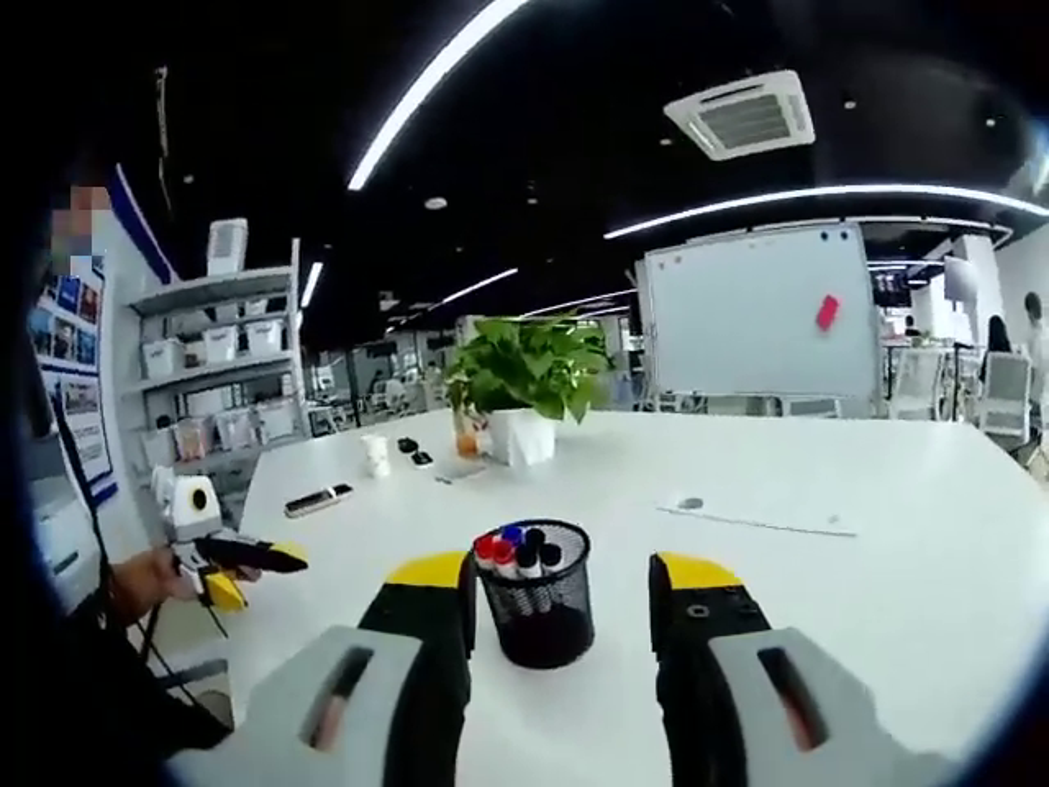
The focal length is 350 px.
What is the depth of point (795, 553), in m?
0.284
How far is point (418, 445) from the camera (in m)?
1.009
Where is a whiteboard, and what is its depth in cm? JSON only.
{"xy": [730, 312], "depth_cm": 111.5}
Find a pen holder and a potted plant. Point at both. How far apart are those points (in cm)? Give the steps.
Pen holder: pixel (544, 622), depth ≈ 20.7 cm
Potted plant: pixel (526, 373), depth ≈ 67.5 cm
Gap in the image plane ≈ 21.6 cm
Depth gap = 67.5 - 20.7 = 46.8 cm
Straight-line distance = √(gap in the image plane² + depth gap²) = √(21.6² + 46.8²) = 51.5 cm
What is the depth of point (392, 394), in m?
5.536
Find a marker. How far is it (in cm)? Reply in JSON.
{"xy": [485, 545], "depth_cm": 20.2}
